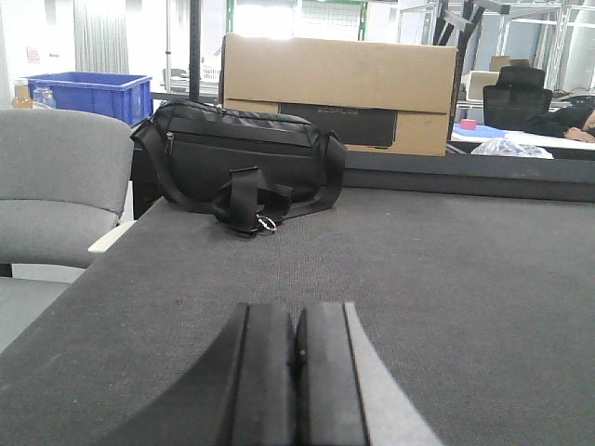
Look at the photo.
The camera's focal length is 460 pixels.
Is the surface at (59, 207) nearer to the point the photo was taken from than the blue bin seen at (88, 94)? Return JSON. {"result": true}
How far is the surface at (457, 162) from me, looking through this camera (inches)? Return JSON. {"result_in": 35.2}
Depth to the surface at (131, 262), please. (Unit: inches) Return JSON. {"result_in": 21.2}
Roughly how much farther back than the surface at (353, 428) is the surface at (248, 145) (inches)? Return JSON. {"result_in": 27.0}
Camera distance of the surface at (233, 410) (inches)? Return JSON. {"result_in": 2.9}
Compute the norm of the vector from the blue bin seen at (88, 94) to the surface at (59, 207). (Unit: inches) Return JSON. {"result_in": 16.7}
